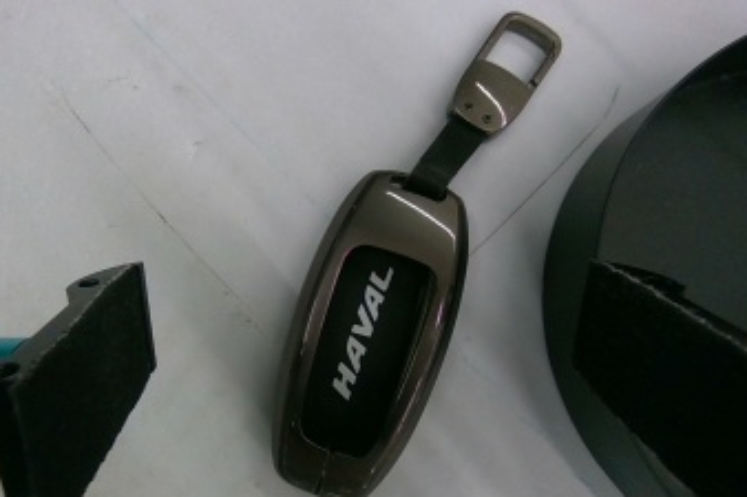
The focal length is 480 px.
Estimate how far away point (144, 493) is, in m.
0.136
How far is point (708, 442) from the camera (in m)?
0.068
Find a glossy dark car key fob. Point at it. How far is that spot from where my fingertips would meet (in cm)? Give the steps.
Where the fingertips would meet: at (348, 292), depth ≈ 11.2 cm
Glossy dark car key fob: at (381, 292), depth ≈ 13.0 cm
Forward = object depth - fingertip depth = 13.0 - 11.2 = 1.8 cm
Right of the fingertips ≈ 1.0 cm
Down from the fingertips ≈ 0.1 cm
Straight-line distance = sqrt(forward^2 + right^2 + down^2) = sqrt(1.8^2 + 1.0^2 + 0.1^2) = 2.1 cm
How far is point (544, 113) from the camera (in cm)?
14.8
